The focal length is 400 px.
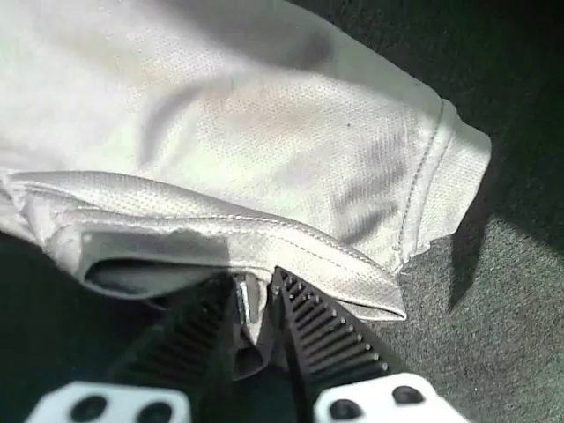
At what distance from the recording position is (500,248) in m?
0.19

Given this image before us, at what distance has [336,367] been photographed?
0.09 meters

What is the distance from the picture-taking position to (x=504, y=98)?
6.88 inches

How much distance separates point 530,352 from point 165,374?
19.5 centimetres

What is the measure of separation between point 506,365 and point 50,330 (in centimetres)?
21.7

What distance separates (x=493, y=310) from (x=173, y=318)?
16.3cm

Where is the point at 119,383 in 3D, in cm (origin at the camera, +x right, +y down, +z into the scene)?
(-3.3, 3.3, 7.8)

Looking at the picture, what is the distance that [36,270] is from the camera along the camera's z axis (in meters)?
0.17

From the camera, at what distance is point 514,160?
181 mm

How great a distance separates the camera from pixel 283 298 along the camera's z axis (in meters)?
0.11

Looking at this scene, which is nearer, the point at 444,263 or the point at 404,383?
the point at 404,383

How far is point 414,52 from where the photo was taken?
0.17 metres

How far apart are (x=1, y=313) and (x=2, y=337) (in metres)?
0.01

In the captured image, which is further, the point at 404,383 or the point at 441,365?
the point at 441,365

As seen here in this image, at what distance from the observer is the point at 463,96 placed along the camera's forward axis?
172mm

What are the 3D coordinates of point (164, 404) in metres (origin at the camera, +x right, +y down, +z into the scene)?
(-0.023, 0.034, 0.071)

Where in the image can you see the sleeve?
(431, 168)
